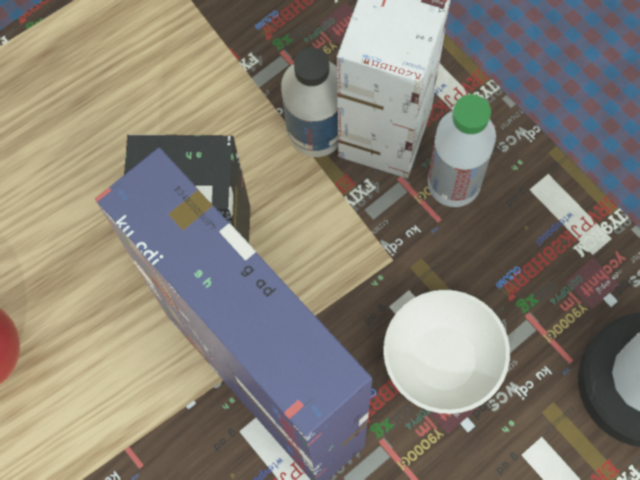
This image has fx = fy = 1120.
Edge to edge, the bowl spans 10.8 cm.
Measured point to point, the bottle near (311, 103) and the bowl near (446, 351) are 25.0 cm apart.
